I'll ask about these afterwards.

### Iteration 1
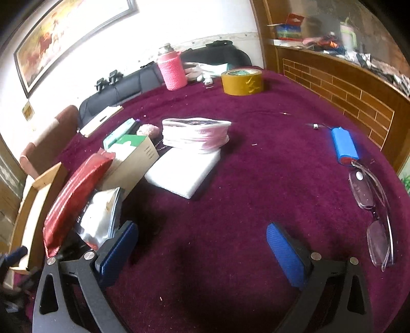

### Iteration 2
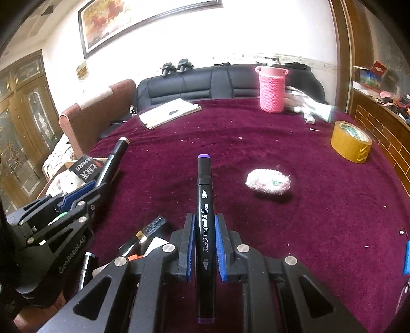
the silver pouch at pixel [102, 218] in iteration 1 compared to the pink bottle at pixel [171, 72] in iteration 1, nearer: The silver pouch
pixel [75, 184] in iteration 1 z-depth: 136 mm
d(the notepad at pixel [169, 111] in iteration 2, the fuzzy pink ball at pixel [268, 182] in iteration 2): 456 mm
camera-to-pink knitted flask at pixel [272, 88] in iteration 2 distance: 369 mm
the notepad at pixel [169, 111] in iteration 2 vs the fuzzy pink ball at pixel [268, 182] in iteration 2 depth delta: 333 mm
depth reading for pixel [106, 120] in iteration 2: 1263 mm
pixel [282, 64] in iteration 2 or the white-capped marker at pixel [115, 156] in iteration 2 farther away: Pixel [282, 64] in iteration 2
